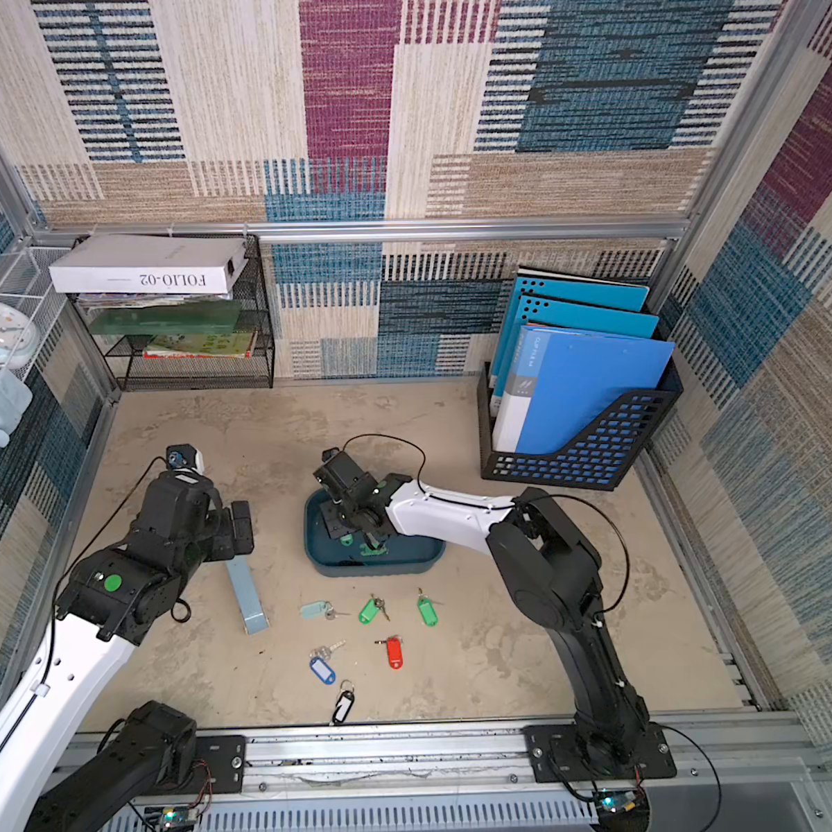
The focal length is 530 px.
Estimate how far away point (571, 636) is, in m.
0.573
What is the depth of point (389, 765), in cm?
76.2
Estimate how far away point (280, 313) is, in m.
1.126
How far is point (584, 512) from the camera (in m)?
1.016
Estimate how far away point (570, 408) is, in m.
0.941
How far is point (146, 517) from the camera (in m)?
0.518
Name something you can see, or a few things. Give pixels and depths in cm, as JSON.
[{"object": "green book on shelf", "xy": [209, 316], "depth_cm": 103.4}, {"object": "blue clip file folder", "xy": [564, 380], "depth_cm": 89.1}, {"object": "black mesh file holder", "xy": [597, 458], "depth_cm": 97.4}, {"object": "aluminium front rail", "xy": [736, 774], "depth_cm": 73.5}, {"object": "white folio box", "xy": [168, 262], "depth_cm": 83.2}, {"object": "colourful magazine on shelf", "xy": [206, 344], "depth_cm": 102.2}]
